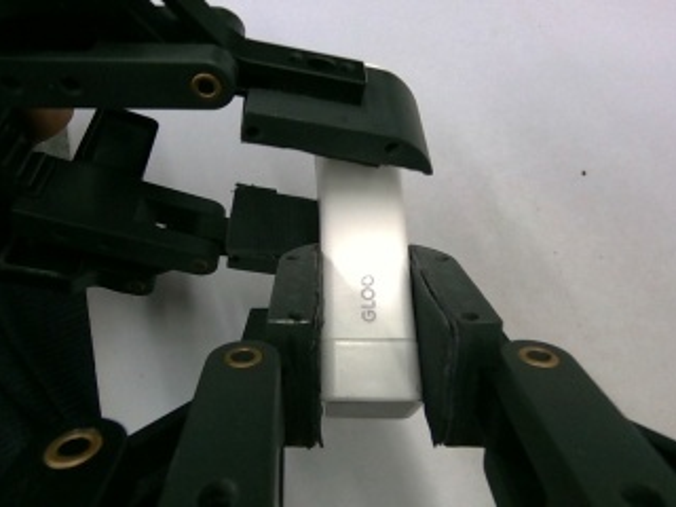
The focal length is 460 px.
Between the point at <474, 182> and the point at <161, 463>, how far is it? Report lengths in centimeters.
Roughly 15.6 cm in a straight line.
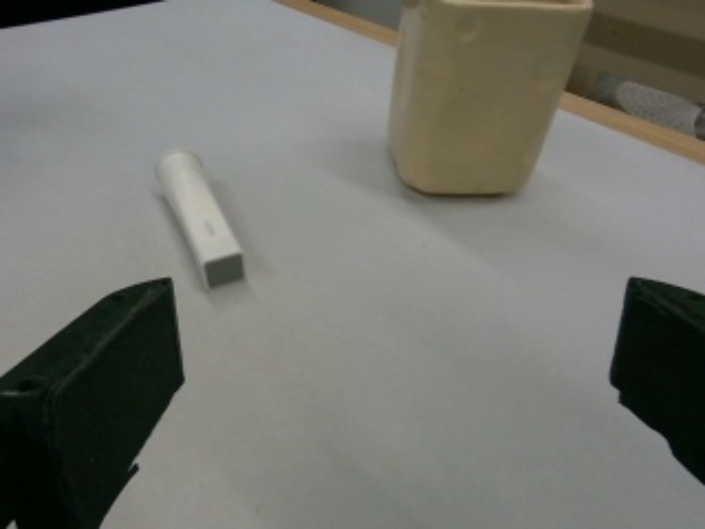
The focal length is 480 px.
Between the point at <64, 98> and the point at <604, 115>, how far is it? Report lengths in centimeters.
Roughly 45.0 cm in a straight line.
